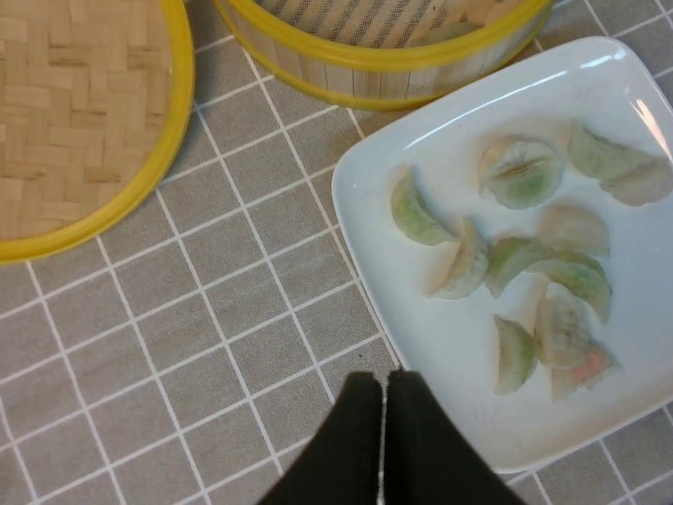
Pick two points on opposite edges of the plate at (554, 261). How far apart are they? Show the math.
Actual size ≈ 23.6 cm
Edges: (459, 90), (641, 416)
Size in the image = √((641 − 459)² + (416 − 90)²) = 373 px
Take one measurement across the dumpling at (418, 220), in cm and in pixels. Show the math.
Actual size ≈ 4.5 cm
Edges: (395, 186), (434, 244)
Size in the image = √((434 − 395)² + (244 − 186)²) = 70 px
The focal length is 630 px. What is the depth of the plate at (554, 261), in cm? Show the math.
Depth = focal length × actual size ÷ size in the image = 630 × 23.6 ÷ 373 = 39.9 cm
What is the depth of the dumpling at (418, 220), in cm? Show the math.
Depth = focal length × actual size ÷ size in the image = 630 × 4.5 ÷ 70 = 40.5 cm
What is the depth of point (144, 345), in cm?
40.9
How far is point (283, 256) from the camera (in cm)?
42.0
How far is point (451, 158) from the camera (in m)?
0.427
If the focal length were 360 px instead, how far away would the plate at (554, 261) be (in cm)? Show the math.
Depth = focal length × actual size ÷ size in the image = 360 × 23.6 ÷ 373 = 22.8 cm
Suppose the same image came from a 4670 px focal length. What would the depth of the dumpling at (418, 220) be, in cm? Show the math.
Depth = focal length × actual size ÷ size in the image = 4670 × 4.5 ÷ 70 = 300.2 cm
